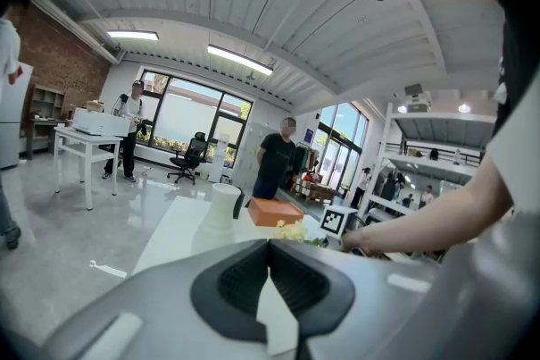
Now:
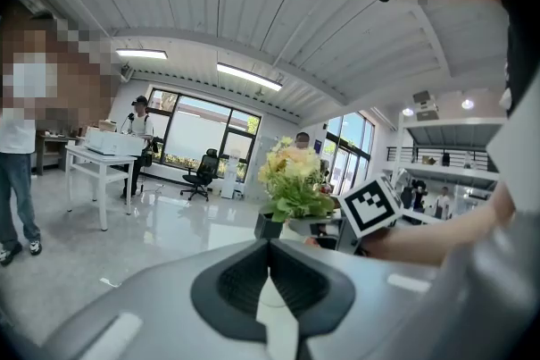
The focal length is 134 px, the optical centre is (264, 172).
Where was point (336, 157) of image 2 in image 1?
[327, 148]
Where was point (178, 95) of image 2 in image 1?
[170, 77]
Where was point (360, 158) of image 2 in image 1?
[351, 151]
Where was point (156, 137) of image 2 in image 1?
[146, 119]
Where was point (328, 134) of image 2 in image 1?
[320, 124]
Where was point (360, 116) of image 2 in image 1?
[353, 108]
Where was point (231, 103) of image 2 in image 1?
[223, 86]
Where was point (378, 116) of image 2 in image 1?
[372, 109]
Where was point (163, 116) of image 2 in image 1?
[154, 98]
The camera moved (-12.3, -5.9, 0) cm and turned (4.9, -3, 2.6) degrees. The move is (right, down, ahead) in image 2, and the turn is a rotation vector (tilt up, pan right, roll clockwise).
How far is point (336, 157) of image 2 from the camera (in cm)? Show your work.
In image 1: (327, 148)
Lens distortion: too large to triangulate
Depth by eye ≈ 479.6 cm
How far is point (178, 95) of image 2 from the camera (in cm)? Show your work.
In image 1: (170, 77)
Lens distortion: too large to triangulate
Depth by eye ≈ 319.5 cm
